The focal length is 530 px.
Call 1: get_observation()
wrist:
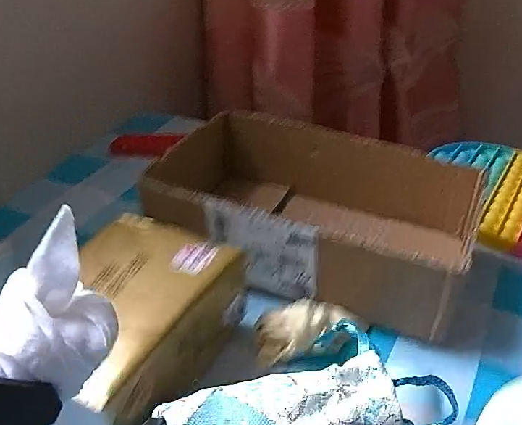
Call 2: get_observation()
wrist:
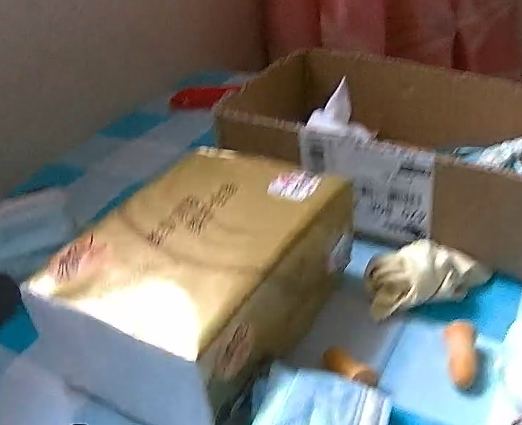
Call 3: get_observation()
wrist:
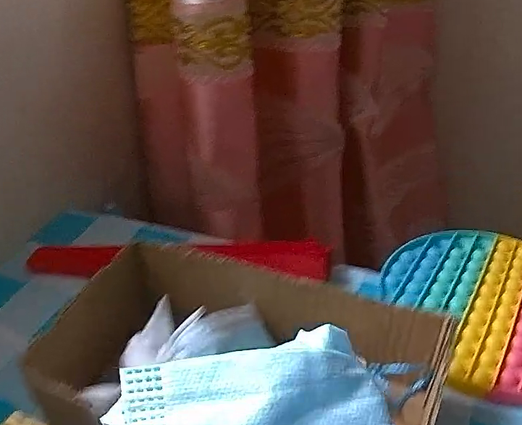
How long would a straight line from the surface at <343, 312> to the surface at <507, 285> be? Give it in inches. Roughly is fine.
approx. 7 in
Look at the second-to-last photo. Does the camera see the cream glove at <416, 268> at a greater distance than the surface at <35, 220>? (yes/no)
no
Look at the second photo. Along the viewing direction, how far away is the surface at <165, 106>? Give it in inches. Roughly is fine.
approx. 21 in
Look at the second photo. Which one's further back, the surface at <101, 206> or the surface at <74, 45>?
the surface at <74, 45>
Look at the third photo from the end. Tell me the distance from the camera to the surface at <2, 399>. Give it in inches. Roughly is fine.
approx. 5 in
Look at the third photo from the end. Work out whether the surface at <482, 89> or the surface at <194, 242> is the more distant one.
the surface at <482, 89>
